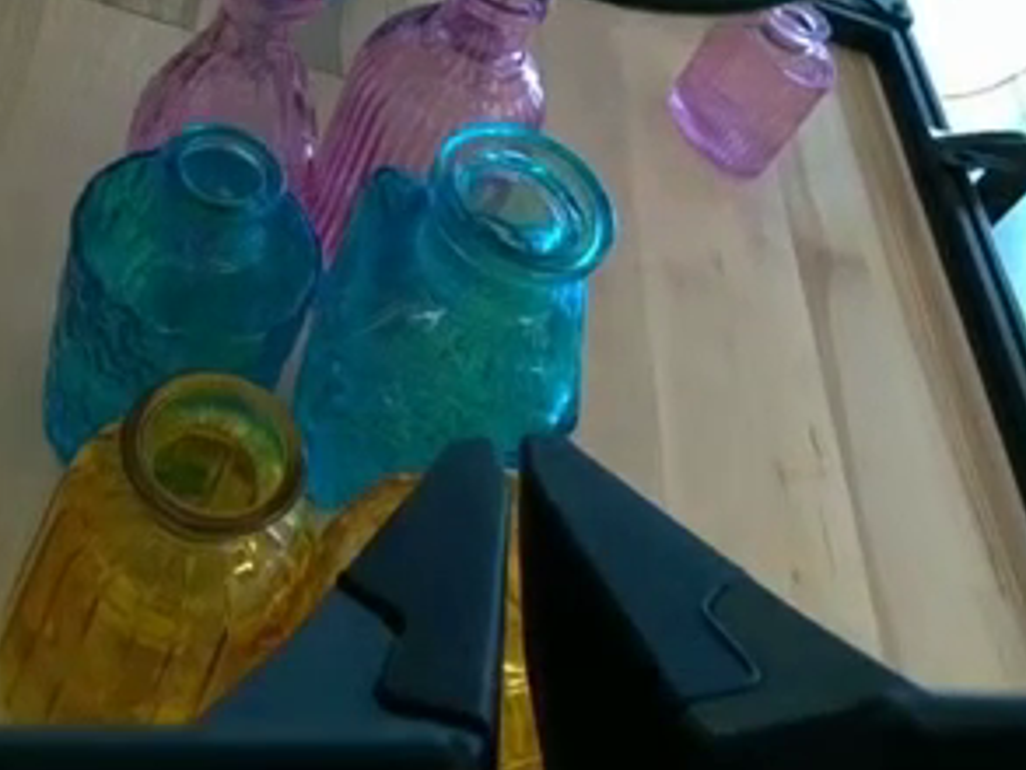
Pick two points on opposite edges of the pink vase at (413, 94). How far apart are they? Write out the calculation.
Physical size ≈ 8.1 cm
Edge pixels: (317, 154), (540, 16)
Size in the image = sqrt((540 - 317)^2 + (154 - 16)^2) = 262 px
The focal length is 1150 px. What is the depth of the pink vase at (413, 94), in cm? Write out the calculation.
Distance = focal length * physical size / size in the image = 1150 * 8.1 / 262 = 35.6 cm
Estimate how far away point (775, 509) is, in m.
0.46
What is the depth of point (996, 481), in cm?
51.6
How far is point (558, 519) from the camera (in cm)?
8.5
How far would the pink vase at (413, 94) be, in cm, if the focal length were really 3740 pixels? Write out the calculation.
Distance = focal length * physical size / size in the image = 3740 * 8.1 / 262 = 115.6 cm
